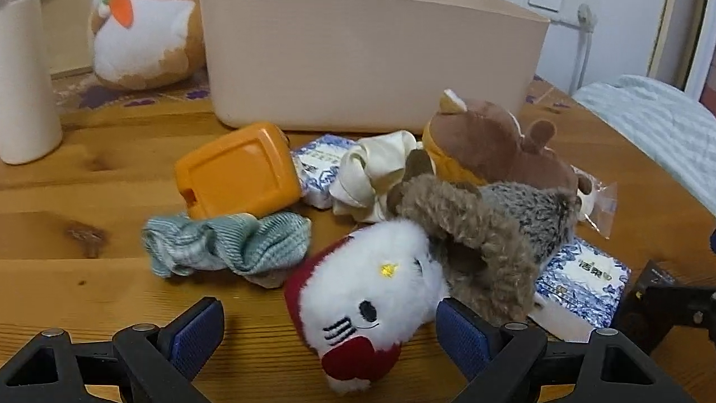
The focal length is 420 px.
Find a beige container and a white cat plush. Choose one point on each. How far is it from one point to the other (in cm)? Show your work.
Beige container: pixel (365, 53), depth ≈ 29.2 cm
White cat plush: pixel (366, 299), depth ≈ 14.7 cm
Gap in the image plane ≈ 14.5 cm
Depth gap = 29.2 - 14.7 = 14.5 cm
Total distance = sqrt(gap in the image plane^2 + depth gap^2) = sqrt(14.5^2 + 14.5^2) = 20.5 cm
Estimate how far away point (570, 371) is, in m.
0.08
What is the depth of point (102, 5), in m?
0.34
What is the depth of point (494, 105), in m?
0.24
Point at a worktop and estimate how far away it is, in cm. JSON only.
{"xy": [13, 241], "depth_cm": 20.8}
